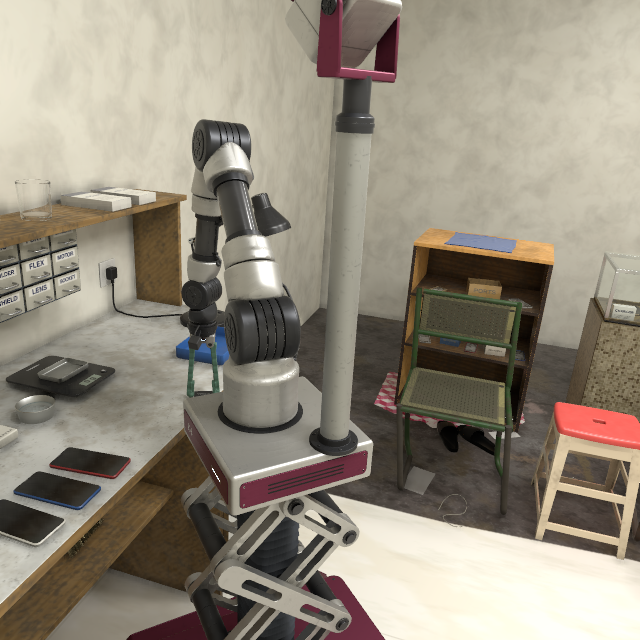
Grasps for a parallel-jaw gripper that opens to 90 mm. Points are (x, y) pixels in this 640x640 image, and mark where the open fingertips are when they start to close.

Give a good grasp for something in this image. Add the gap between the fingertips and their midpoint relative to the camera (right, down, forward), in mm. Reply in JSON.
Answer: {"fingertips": [[39, 504], [73, 477]], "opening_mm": 87, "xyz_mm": [-496, 322, 1085]}

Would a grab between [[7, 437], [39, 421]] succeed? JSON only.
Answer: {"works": false, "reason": "finger_hits_object"}

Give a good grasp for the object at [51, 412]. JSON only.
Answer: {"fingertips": [[24, 425], [55, 411]]}

